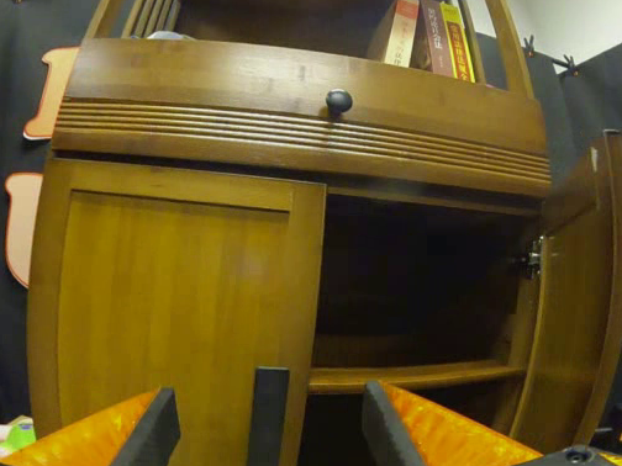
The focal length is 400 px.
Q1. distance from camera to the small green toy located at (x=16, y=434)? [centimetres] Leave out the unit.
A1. 46.7

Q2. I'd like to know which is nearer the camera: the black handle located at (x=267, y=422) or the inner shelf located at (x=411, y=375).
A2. black handle

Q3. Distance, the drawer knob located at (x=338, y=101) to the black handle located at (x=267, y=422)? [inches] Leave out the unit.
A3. 13.7

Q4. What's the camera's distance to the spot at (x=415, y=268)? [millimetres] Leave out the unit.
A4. 725

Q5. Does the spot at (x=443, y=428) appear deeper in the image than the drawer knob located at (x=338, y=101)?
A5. nope

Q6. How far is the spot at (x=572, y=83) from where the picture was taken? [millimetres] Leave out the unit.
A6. 1156

